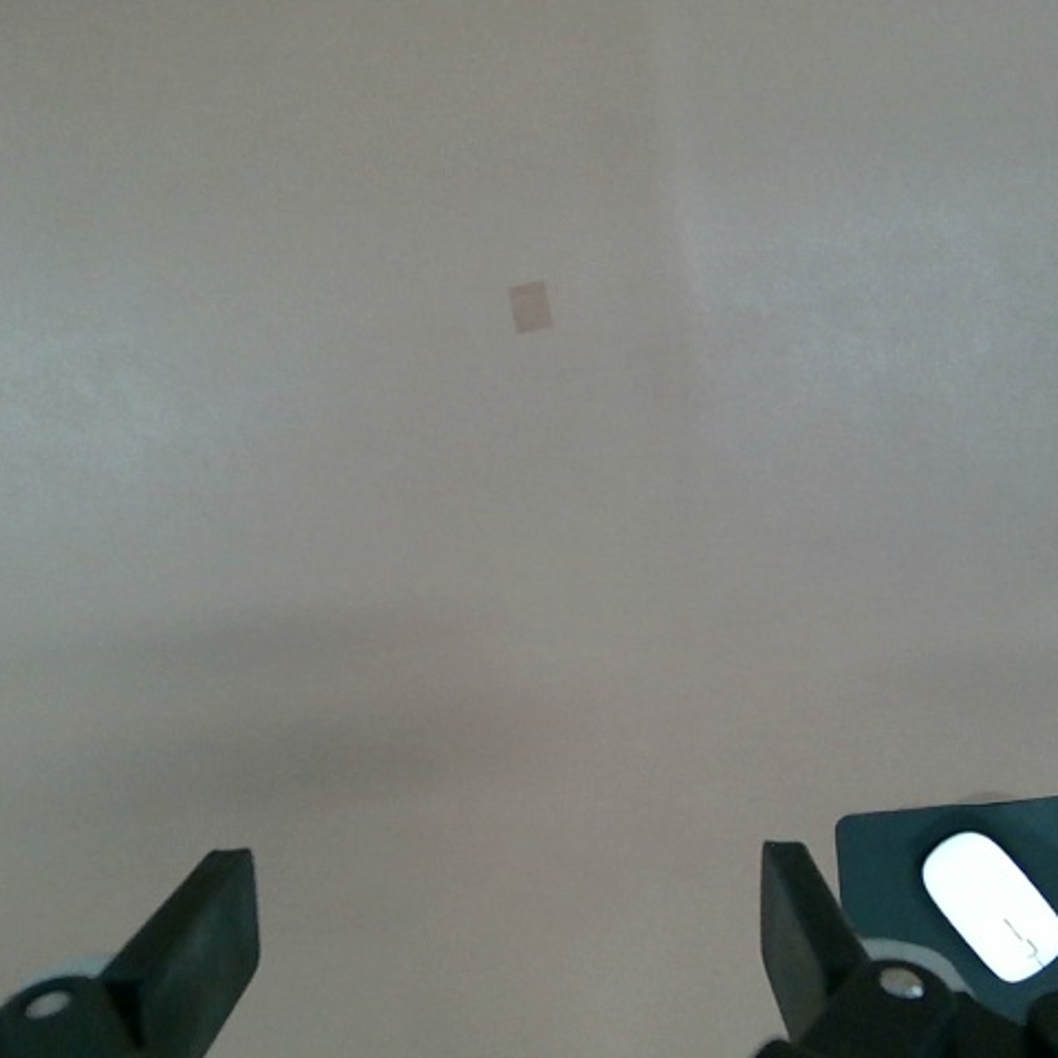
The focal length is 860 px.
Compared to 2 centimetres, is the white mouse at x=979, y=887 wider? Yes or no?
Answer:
yes
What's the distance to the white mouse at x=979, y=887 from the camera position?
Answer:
55.6 centimetres
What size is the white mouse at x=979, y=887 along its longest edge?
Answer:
10.4 centimetres
